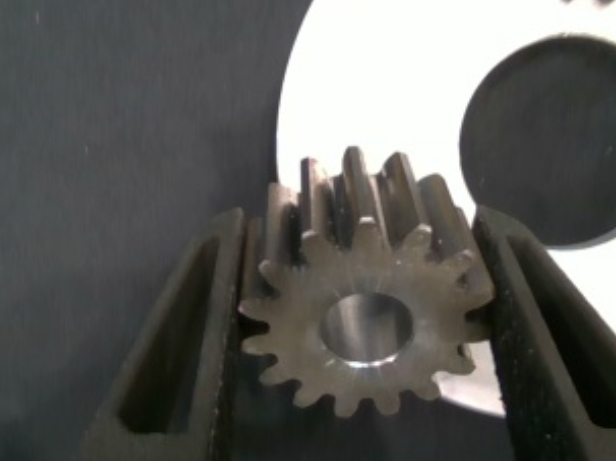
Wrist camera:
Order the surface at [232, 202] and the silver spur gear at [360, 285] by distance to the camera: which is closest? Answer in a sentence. The silver spur gear at [360, 285] is in front.
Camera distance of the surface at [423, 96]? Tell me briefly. About 6.3 in.
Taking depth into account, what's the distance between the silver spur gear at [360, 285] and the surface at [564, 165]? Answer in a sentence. They're about 3.4 in apart.
